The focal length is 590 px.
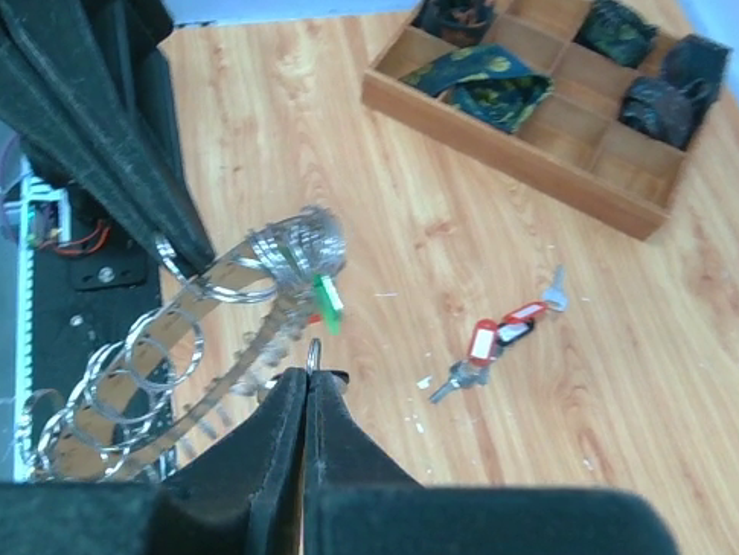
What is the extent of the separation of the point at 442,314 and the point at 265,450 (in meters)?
0.497

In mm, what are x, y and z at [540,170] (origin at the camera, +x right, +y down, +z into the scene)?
(179, -112, 641)

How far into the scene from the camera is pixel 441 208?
0.638 metres

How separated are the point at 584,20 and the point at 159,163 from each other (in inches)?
27.28

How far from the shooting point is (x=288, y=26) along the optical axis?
737mm

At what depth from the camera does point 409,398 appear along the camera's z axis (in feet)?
1.759

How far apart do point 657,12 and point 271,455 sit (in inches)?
36.81

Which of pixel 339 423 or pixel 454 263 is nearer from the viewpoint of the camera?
pixel 339 423

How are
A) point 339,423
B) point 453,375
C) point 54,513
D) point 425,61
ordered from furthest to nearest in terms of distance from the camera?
point 425,61, point 453,375, point 339,423, point 54,513

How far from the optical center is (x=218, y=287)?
15.8 cm

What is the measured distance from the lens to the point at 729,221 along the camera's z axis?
0.678 m

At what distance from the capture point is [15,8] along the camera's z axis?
12.6cm

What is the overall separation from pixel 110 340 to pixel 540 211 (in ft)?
1.495

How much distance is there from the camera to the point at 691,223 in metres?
0.670

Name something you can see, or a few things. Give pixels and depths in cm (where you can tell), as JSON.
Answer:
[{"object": "wooden tray", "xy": [521, 156], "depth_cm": 63.7}, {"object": "green tag", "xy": [328, 296]}]

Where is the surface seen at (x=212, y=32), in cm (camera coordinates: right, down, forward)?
(-19.0, -29.5, 71.9)

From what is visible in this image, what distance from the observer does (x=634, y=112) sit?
637 mm
